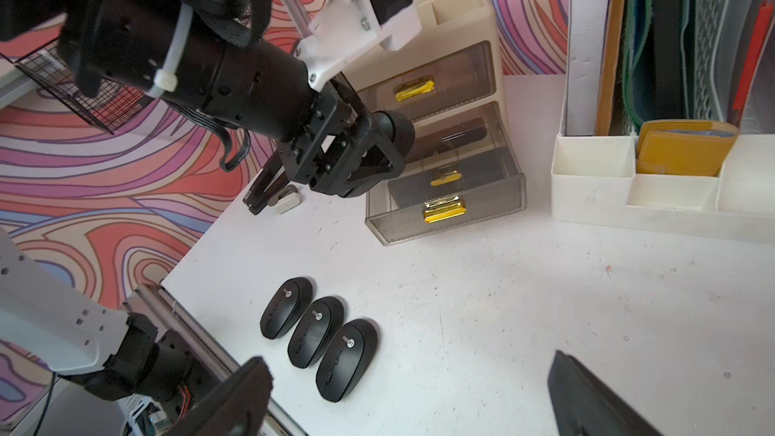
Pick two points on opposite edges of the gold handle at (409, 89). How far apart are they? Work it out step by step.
Physical span ≈ 5.2 cm
Opposite edges: (395, 95), (434, 81)
Span in the image = sqrt((434 - 395)^2 + (95 - 81)^2) = 41 px
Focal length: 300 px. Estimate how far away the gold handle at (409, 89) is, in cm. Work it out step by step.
Distance = focal length * physical span / span in the image = 300 * 5.2 / 41 = 38.0 cm
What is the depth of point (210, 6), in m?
0.146
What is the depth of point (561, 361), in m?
0.090
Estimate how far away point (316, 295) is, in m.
0.493
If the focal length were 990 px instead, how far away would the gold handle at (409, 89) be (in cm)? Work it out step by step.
Distance = focal length * physical span / span in the image = 990 * 5.2 / 41 = 125.6 cm
